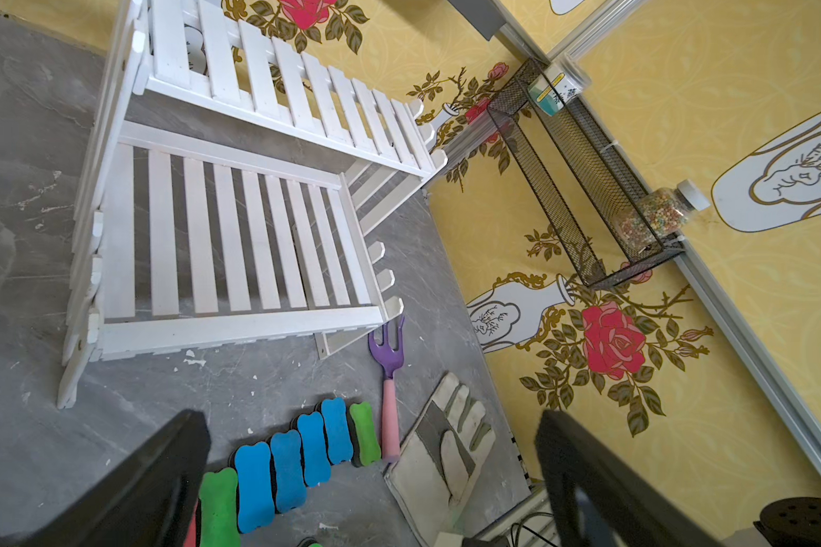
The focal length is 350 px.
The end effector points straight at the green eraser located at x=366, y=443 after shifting 0.0 inches to the left and 14.1 inches down.
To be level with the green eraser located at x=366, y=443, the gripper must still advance 9.3 inches.
